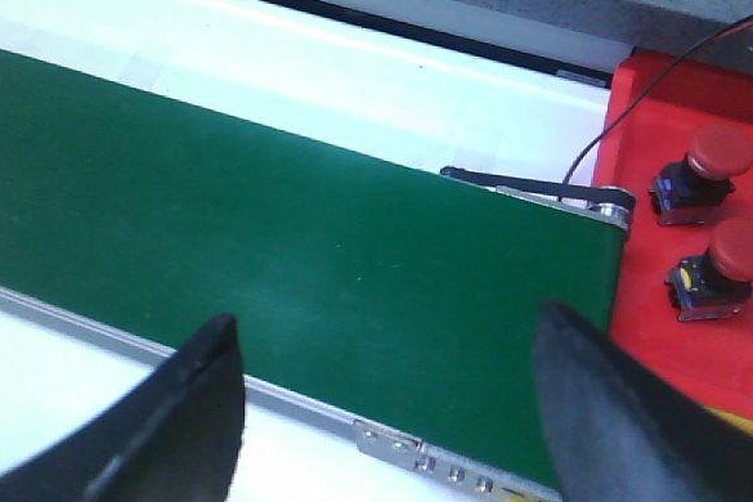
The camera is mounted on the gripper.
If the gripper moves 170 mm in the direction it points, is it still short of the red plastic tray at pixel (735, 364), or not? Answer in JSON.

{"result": true}

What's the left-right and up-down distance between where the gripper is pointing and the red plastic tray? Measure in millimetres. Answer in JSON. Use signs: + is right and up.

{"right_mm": 212, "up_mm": -169}

